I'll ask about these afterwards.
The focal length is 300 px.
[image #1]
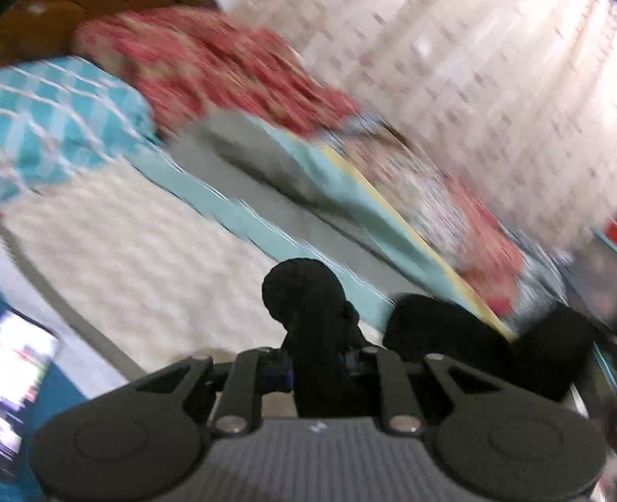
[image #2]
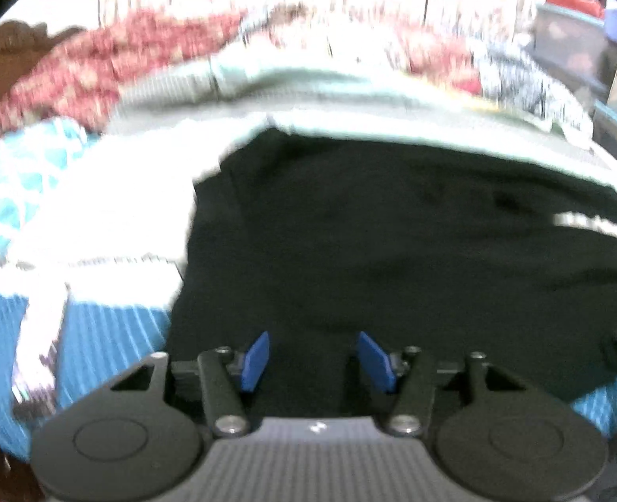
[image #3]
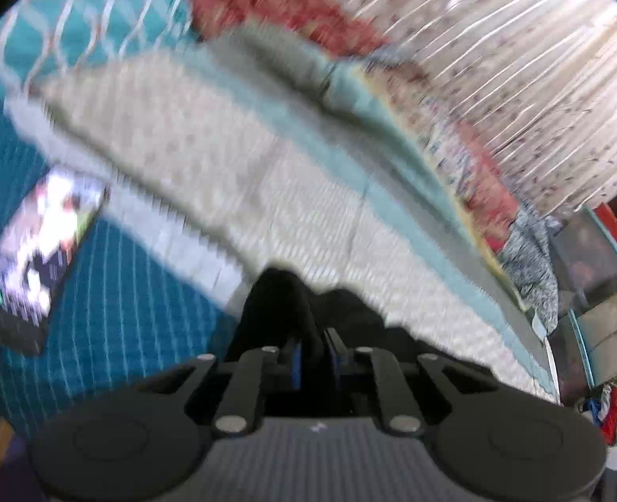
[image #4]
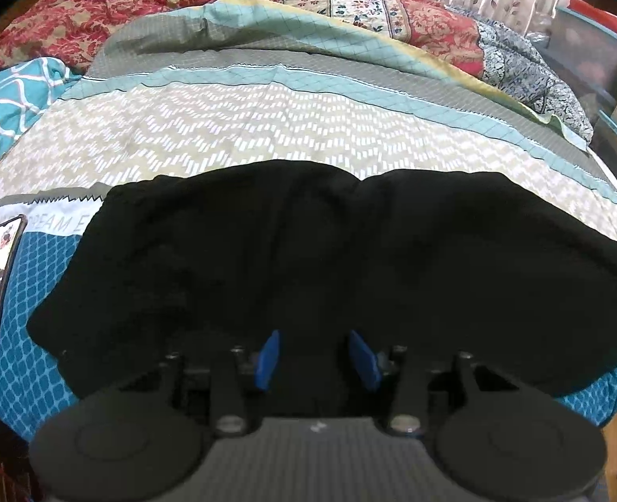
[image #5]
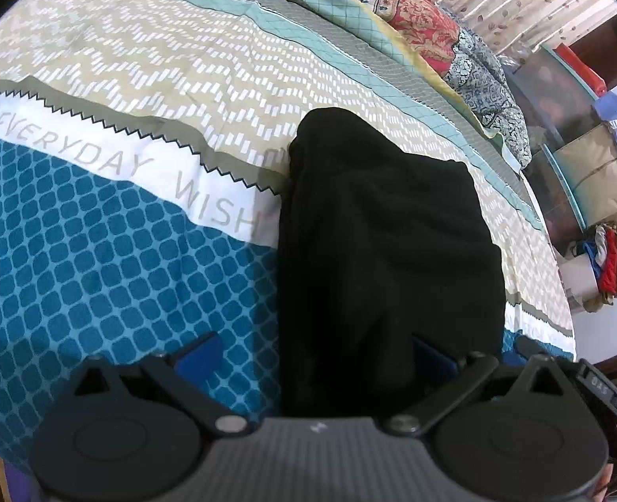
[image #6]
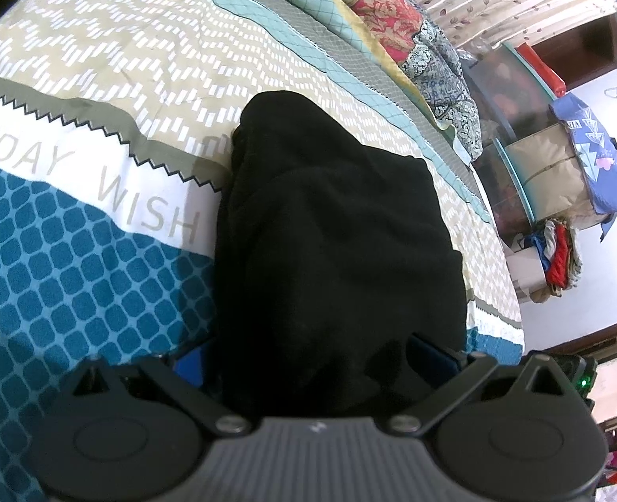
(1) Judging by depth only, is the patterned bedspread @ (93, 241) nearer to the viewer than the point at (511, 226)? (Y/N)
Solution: Y
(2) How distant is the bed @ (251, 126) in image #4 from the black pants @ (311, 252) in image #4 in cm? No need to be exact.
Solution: 21 cm
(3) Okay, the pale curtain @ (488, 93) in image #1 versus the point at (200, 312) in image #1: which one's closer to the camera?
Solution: the point at (200, 312) in image #1
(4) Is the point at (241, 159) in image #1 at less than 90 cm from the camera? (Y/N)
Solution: Y
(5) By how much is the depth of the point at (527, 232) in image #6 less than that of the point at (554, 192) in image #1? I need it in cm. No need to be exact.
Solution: 21 cm
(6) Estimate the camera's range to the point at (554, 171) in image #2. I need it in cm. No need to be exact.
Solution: 34 cm
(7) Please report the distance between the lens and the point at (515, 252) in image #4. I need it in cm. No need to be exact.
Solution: 16 cm
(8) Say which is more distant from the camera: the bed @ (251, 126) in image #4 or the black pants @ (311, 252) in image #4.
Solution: the bed
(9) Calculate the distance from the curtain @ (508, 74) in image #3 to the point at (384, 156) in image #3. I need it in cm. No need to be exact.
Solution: 95 cm
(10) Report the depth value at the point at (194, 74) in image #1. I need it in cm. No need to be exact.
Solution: 57 cm
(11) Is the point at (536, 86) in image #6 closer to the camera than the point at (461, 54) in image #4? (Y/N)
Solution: N
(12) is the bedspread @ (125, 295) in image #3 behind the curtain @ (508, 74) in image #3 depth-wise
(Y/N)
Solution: N
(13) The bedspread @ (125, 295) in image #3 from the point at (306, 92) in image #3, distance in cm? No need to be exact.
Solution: 58 cm
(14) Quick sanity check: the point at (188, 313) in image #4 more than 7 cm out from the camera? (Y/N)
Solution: Y
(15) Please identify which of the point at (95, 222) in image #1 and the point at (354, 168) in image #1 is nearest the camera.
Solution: the point at (95, 222) in image #1
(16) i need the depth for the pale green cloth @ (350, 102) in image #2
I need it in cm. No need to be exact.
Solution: 56 cm
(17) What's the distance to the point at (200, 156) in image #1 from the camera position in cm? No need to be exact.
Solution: 56 cm
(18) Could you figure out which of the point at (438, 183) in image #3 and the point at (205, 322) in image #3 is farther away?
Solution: the point at (438, 183) in image #3
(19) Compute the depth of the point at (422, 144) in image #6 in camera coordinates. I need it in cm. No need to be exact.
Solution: 52 cm
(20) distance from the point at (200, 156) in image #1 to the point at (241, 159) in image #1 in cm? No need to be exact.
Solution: 9 cm
